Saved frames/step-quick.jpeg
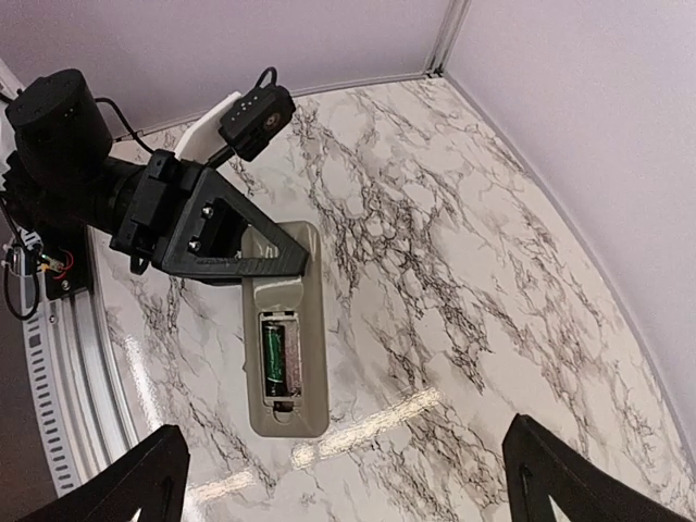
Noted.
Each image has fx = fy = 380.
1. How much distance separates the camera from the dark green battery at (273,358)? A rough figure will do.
212 millimetres
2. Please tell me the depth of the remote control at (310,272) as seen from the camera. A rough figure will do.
218 millimetres
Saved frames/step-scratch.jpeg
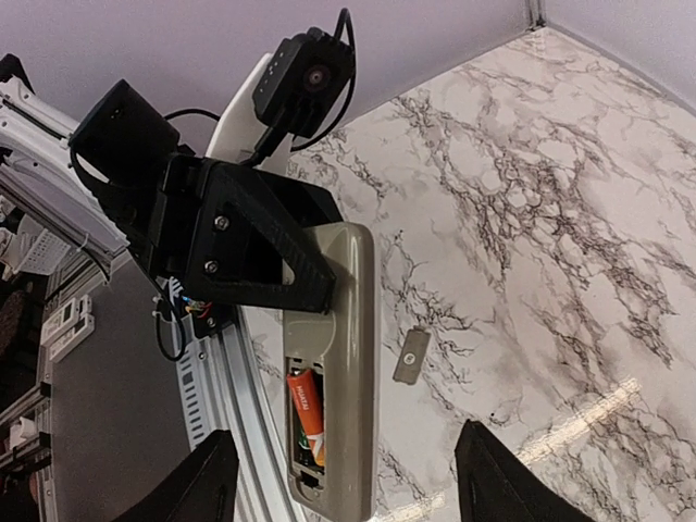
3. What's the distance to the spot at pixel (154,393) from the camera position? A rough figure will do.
464 millimetres
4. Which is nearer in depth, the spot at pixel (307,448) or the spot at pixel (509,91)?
the spot at pixel (307,448)
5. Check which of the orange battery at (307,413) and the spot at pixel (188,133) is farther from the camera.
the spot at pixel (188,133)
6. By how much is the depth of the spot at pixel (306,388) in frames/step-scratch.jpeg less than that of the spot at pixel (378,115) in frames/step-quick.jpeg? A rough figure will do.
476 millimetres
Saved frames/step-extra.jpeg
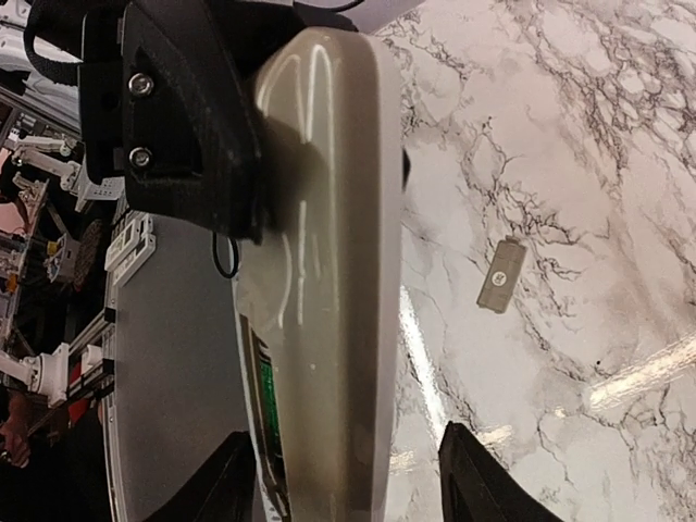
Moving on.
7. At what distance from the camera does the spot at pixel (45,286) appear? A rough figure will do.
2449 millimetres
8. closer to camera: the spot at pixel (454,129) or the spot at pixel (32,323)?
the spot at pixel (454,129)
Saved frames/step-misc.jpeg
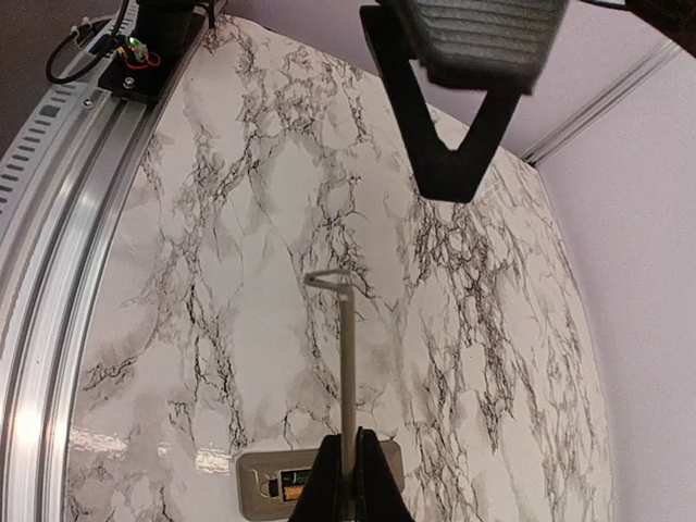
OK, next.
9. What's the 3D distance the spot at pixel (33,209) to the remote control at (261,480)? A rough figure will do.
262 millimetres
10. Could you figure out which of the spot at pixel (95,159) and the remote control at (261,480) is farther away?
the spot at pixel (95,159)
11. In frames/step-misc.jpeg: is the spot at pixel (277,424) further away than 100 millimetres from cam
yes
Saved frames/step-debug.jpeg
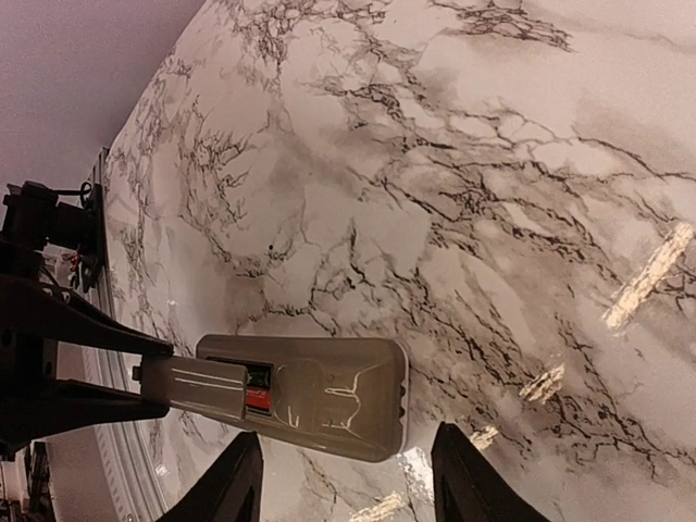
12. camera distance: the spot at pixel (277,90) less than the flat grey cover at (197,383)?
no
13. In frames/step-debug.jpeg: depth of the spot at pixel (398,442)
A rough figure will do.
127 millimetres
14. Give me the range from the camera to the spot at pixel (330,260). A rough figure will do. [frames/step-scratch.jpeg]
143 millimetres
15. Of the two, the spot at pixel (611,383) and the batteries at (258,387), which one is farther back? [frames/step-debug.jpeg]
the batteries at (258,387)
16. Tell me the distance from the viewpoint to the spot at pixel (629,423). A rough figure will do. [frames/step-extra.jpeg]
182 millimetres
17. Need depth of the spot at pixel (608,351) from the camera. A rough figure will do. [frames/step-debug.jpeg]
100 millimetres
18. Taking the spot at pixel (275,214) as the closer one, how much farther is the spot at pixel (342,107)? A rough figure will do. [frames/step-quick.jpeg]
126 millimetres
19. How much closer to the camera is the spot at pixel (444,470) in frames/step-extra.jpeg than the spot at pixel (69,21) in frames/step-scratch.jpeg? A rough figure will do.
273 millimetres
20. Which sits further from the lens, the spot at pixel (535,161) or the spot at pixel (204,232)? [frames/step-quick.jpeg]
the spot at pixel (535,161)
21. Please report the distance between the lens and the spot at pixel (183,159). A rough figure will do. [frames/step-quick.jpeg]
211 millimetres
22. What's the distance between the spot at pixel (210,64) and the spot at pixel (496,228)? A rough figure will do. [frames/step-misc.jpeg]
450 millimetres
